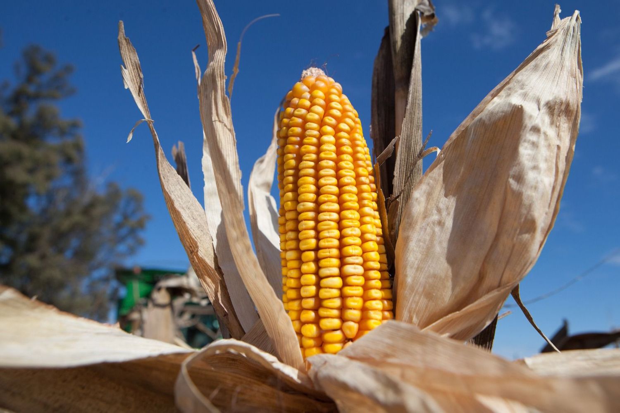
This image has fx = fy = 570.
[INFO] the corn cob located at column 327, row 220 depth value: 32.2 centimetres
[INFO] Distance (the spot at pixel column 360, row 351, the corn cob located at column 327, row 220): 8.7 centimetres
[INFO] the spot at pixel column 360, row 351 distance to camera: 25.7 centimetres
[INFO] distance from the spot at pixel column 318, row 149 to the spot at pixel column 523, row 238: 12.4 centimetres
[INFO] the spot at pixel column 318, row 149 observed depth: 33.9 centimetres
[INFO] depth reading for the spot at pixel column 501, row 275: 29.8 centimetres
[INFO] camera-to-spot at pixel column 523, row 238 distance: 29.6 centimetres
